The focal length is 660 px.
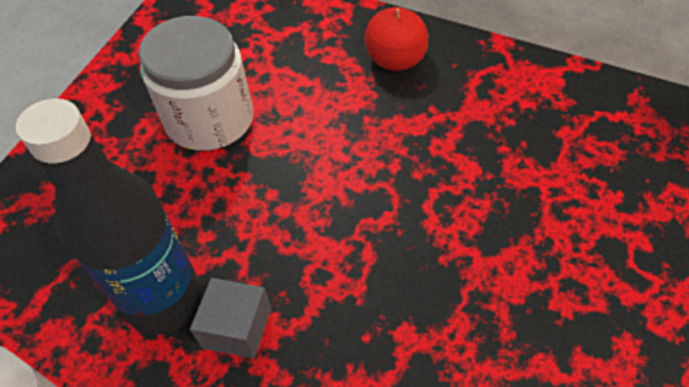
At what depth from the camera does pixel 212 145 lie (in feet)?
2.08

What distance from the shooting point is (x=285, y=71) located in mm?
695

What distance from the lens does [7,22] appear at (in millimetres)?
1844

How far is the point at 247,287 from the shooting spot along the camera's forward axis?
0.52 meters

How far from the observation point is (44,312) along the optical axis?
56.9cm

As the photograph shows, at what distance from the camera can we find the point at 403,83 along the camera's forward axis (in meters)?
0.68

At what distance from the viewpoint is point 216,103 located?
23.26 inches

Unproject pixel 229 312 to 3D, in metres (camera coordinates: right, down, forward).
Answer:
(-0.082, 0.086, 0.515)

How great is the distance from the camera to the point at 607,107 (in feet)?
2.14

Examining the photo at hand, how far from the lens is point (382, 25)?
64.8 centimetres

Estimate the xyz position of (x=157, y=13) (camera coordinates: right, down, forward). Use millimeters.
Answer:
(-199, -196, 745)

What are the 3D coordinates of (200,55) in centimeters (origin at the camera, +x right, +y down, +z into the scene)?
(-11.8, -11.6, 57.3)
